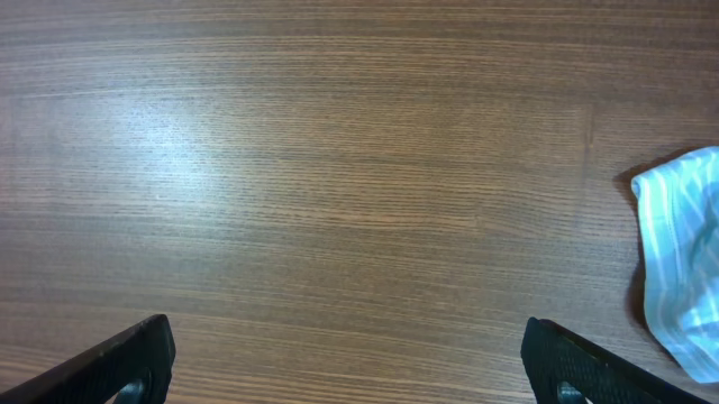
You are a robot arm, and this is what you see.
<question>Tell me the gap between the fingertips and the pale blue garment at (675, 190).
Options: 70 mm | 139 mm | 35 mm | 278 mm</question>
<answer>278 mm</answer>
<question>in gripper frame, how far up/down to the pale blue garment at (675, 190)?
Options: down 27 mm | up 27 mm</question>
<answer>down 27 mm</answer>
